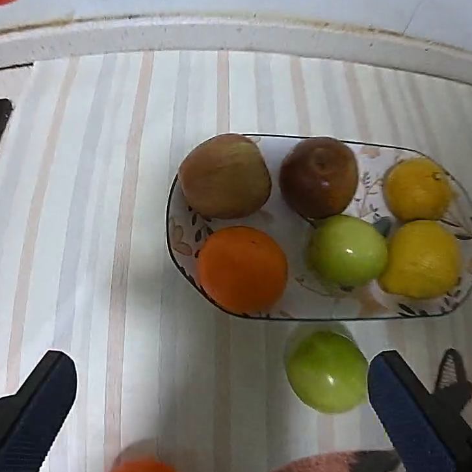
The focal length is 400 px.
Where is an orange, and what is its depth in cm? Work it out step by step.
Pixel: (240, 268)
Edges: (196, 270), (287, 270)
Size in the image = 287 - 196 = 91 px
Physical size ≈ 6.2 cm
Depth = focal length * physical size / size in the image = 400 * 6.2 / 91 = 27.3 cm
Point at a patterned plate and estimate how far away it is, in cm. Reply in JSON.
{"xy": [309, 298], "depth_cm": 30.1}
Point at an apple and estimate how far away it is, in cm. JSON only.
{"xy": [327, 370], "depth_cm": 24.5}
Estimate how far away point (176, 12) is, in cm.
37.4
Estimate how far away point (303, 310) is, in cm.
28.8
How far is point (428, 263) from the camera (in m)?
0.26
